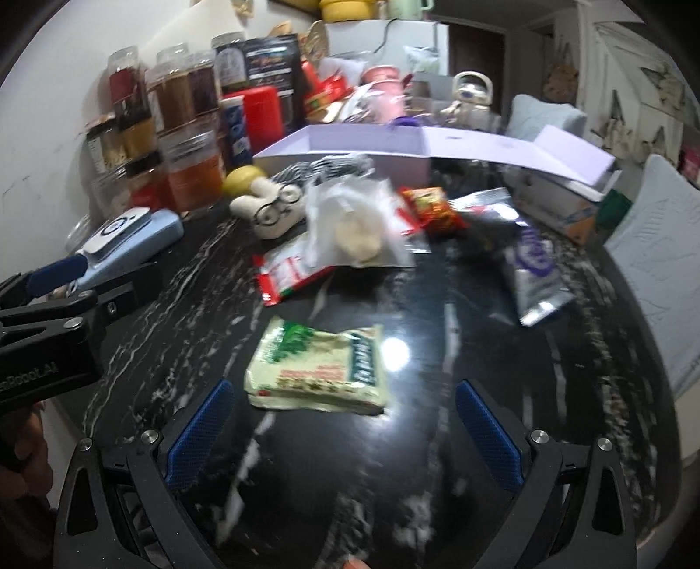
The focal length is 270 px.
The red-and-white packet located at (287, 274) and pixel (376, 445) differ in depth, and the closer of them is pixel (376, 445).
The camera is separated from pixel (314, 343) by 15.8 cm.
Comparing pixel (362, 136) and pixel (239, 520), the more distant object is pixel (362, 136).
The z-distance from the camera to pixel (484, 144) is 29.7 cm.
